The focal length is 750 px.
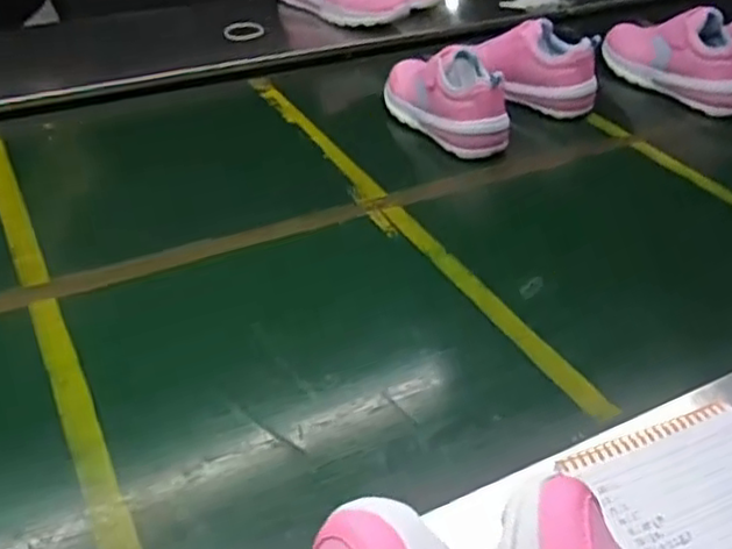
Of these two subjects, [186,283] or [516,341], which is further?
[186,283]

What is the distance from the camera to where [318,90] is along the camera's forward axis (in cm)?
126.4

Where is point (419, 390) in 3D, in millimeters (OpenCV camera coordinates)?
(43, 92, 595)

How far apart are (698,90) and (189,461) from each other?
0.81 m

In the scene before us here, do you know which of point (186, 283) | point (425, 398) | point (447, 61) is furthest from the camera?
point (447, 61)

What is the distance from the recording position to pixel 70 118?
1.13 meters

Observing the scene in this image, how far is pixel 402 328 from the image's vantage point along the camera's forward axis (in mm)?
661

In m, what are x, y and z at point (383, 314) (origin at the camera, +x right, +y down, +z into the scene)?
(0.016, 0.036, 0.678)

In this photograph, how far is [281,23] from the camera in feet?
4.29

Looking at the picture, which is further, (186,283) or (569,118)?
(569,118)

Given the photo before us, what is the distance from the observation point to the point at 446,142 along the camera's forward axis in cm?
90.5

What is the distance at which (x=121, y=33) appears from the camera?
1169 mm

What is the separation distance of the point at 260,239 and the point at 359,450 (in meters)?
0.30

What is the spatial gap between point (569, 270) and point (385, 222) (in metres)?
0.27

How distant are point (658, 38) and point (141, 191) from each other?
0.80m

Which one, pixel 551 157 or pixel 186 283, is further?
pixel 551 157

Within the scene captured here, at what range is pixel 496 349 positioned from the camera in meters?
0.63

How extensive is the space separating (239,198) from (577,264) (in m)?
0.54

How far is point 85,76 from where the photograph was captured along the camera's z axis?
108.6 cm

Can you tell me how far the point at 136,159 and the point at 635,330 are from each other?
774 mm

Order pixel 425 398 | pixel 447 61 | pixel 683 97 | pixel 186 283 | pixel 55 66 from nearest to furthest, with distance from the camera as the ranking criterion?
pixel 425 398 < pixel 186 283 < pixel 447 61 < pixel 683 97 < pixel 55 66

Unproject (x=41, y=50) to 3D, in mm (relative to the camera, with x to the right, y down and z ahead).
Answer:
(-477, -330, 1124)

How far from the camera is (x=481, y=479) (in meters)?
0.53
